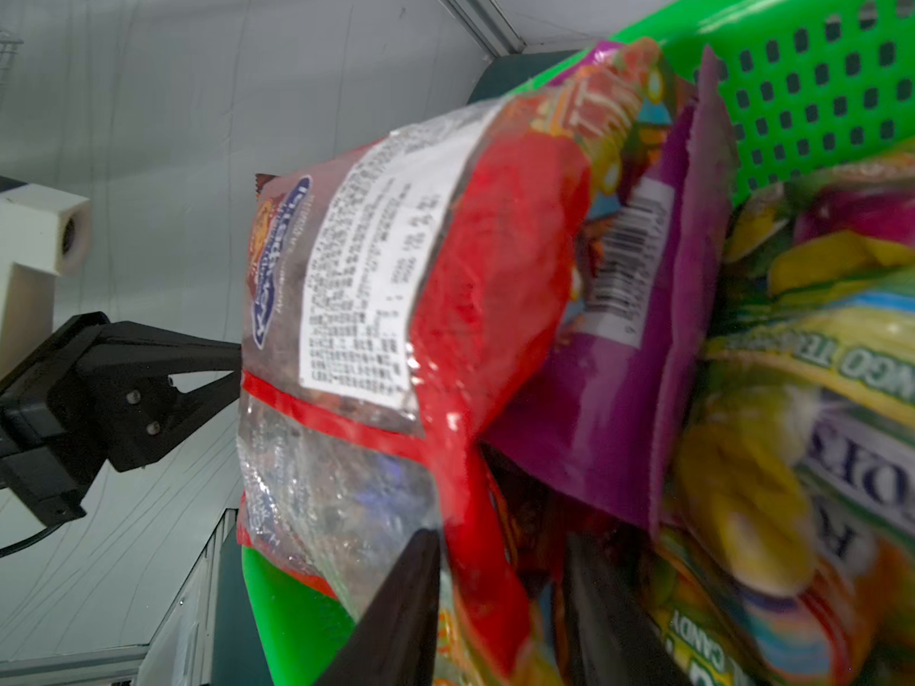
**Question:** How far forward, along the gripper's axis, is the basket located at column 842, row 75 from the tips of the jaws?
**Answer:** approx. 3 in

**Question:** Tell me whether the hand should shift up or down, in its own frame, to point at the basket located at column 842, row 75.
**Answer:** up

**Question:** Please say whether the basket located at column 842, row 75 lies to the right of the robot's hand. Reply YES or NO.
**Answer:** YES

